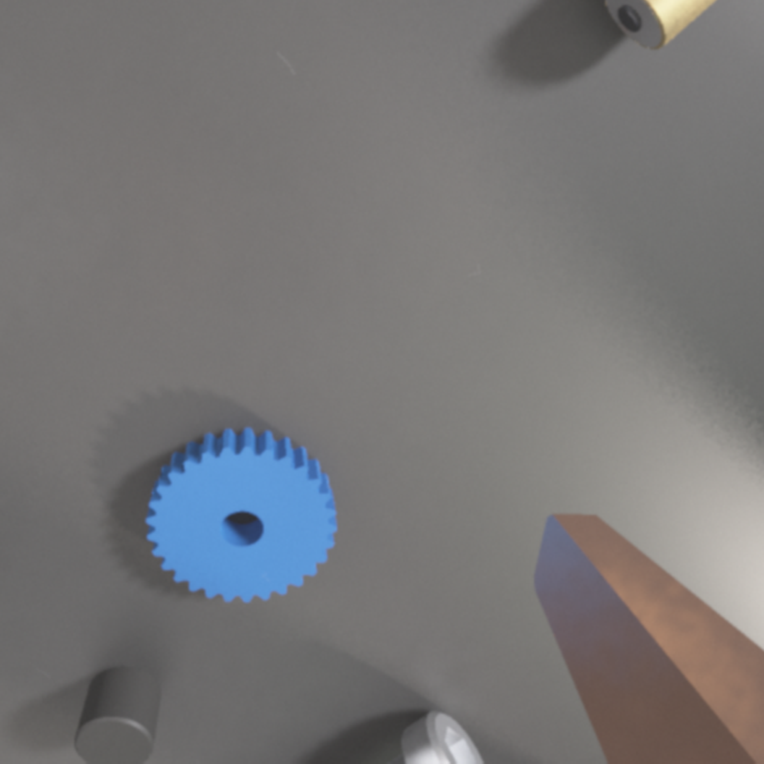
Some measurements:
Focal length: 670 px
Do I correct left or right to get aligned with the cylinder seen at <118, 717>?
My answer: left.

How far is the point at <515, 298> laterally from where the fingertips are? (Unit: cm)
Probably 7.7 centimetres right.

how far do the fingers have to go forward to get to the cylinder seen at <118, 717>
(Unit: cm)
6.9 centimetres along the approach axis.

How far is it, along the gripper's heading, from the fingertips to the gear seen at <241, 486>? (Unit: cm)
Looks like 7.9 centimetres.

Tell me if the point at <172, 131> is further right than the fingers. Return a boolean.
false

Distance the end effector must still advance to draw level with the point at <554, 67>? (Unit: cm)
About 9.0 centimetres along the axis.

